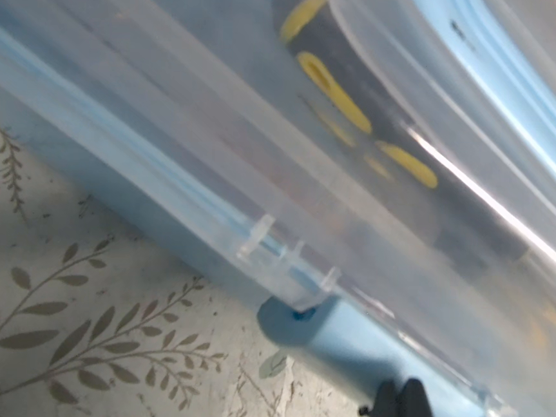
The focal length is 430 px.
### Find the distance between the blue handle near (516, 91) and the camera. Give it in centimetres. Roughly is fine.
Estimated at 7 centimetres.

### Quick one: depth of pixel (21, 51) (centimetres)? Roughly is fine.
About 8 centimetres from the camera.

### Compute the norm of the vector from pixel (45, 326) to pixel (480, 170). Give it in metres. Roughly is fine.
The distance is about 0.13 metres.

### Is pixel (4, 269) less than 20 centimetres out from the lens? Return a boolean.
true

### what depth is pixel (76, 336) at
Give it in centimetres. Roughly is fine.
Around 16 centimetres.

